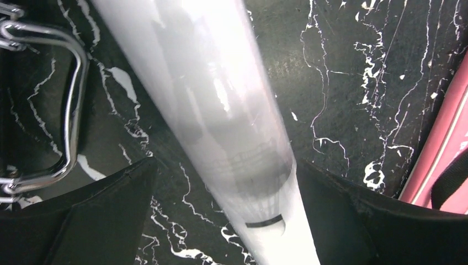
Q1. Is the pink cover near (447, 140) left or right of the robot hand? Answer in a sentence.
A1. Relative to my fingers, the pink cover near (447, 140) is on my right.

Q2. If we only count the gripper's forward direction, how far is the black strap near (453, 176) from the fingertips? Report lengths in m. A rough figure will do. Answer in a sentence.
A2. The approach depth from the fingertips to the black strap near (453, 176) is about 0.05 meters.

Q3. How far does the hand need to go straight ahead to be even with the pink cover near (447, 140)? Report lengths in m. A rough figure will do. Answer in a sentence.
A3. The forward offset of the pink cover near (447, 140) from the gripper's fingertips along the gripper's pointing direction is 0.07 meters.

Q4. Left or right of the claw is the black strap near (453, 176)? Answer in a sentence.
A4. To line up with the black strap near (453, 176), the gripper must shift right.

